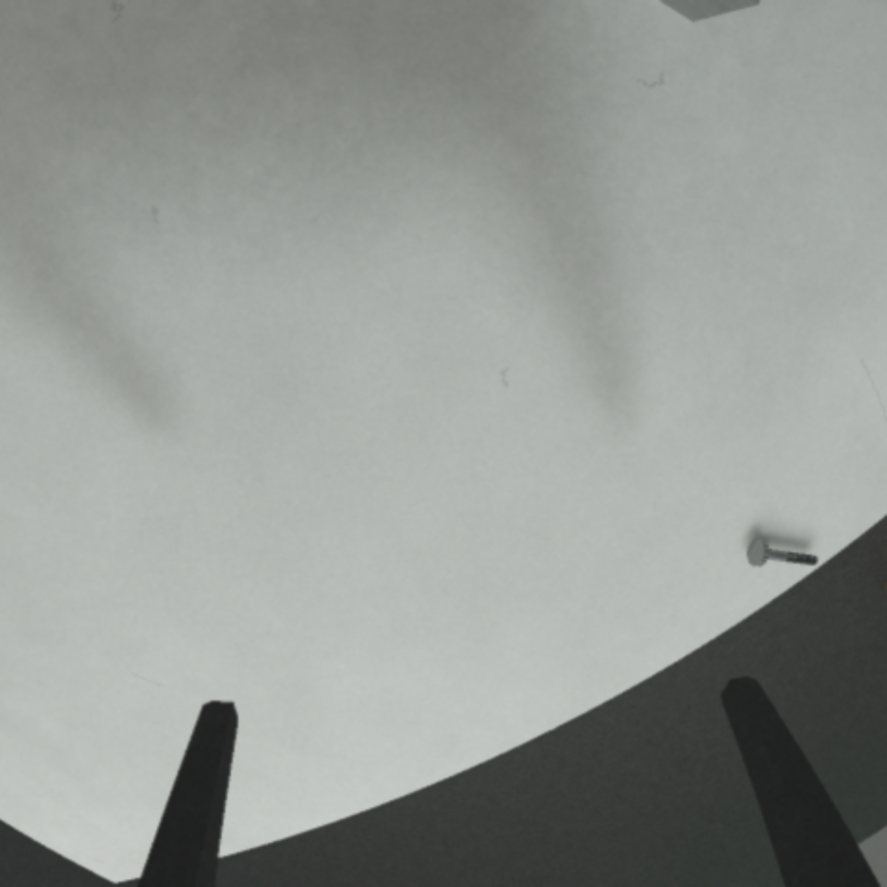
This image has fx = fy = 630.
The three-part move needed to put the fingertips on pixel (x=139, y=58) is 62 mm left, 100 mm up and 53 mm forward.
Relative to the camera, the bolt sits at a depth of 137 mm.
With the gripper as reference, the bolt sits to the right.
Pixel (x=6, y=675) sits 156 mm from the gripper's fingertips.
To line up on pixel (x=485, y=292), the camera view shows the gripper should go up.
